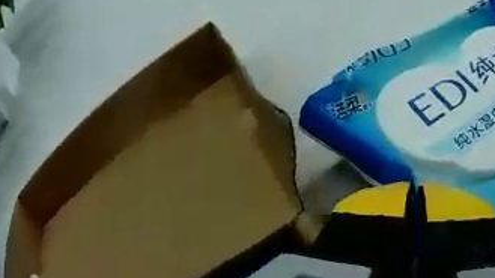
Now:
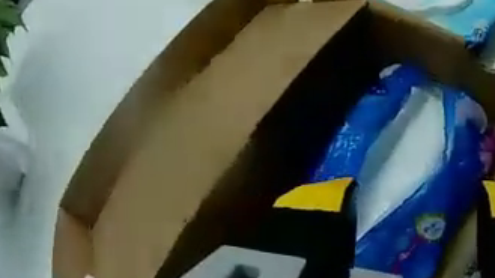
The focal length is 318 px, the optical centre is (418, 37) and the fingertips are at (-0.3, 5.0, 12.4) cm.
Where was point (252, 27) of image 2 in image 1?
[207, 101]
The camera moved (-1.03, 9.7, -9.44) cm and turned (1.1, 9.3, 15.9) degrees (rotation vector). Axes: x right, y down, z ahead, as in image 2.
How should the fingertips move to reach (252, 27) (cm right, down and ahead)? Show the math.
In image 1: (207, 101)
Lens distortion: too large to triangulate
Depth by eye: about 24.8 cm
Right of the camera: about -14.4 cm
Down from the camera: about -0.8 cm
From the fingertips = (right, down, depth) - fingertips = (-14.4, -0.8, 24.8) - (-0.3, 5.0, 12.4) = (-14.1, -5.8, 12.4) cm
Between the fingers? no
